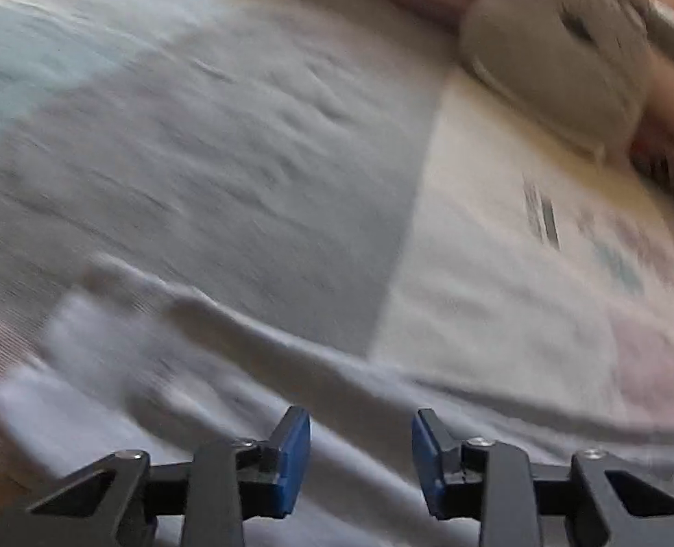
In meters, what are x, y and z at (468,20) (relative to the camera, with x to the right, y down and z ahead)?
(0.182, -0.362, 0.647)

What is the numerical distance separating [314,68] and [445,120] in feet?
0.45

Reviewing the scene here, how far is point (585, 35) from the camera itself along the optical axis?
0.67 m

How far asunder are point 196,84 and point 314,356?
238 mm

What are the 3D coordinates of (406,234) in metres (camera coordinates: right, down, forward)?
(0.042, -0.024, 0.307)

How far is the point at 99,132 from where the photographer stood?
0.27 meters

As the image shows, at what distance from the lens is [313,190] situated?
0.990ft

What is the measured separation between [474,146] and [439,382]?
11.73 inches

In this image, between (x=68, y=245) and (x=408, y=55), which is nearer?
(x=68, y=245)

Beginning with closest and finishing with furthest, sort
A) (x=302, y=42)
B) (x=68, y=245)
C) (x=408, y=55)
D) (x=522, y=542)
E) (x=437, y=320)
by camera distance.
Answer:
(x=522, y=542)
(x=68, y=245)
(x=437, y=320)
(x=302, y=42)
(x=408, y=55)

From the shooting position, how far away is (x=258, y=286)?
0.770ft

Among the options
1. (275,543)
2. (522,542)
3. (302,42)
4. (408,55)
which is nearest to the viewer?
(522,542)

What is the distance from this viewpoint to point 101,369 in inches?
6.31

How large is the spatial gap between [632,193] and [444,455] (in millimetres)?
658

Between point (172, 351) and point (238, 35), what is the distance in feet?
1.20

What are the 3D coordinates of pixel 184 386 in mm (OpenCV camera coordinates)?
(-54, 40, 173)

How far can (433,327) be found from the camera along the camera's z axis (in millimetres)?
259

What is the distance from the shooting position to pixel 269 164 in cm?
30.5

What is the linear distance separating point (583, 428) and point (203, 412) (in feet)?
0.65

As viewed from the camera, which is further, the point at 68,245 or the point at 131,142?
the point at 131,142

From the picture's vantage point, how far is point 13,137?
238 millimetres

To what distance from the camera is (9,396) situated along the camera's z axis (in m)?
0.14

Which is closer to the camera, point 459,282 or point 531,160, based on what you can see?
point 459,282
